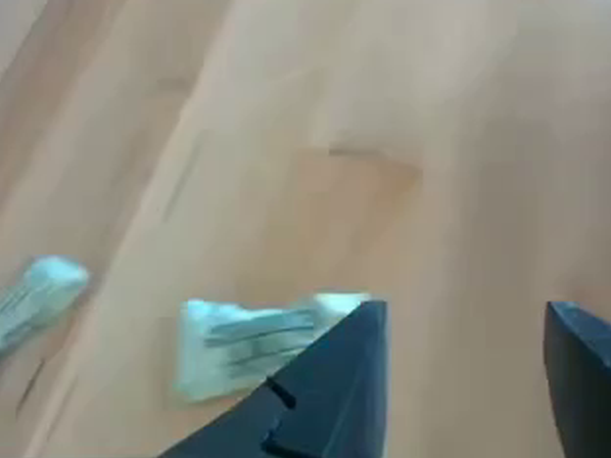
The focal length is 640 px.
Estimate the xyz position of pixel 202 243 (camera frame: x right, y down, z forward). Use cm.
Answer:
(-3.1, 0.5, 20.9)

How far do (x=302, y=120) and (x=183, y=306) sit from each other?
0.073 meters

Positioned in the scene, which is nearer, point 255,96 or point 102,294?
point 102,294

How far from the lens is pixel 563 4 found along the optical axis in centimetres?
22.1

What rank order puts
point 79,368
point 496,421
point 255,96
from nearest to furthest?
point 496,421 < point 79,368 < point 255,96

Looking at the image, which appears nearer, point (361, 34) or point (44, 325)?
point (44, 325)

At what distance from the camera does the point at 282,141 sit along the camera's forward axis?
220mm

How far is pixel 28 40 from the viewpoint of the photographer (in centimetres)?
26.7

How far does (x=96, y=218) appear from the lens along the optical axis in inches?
8.75

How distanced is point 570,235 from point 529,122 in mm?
43

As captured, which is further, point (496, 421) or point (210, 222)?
point (210, 222)

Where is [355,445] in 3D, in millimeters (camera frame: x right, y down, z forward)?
(6, 25, 73)

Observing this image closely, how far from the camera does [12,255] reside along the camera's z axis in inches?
8.76

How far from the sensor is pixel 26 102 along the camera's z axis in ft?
0.826

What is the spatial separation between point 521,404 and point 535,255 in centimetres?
4.4

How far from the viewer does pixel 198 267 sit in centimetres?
20.6

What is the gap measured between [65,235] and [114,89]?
59 millimetres

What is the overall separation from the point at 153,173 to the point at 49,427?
83mm

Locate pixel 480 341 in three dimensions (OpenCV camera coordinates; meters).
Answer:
(0.049, 0.032, 0.175)

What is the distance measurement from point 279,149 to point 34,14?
0.409ft

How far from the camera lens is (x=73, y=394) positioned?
7.73 inches

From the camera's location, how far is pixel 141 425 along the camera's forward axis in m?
0.187

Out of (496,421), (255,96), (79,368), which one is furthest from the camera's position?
(255,96)
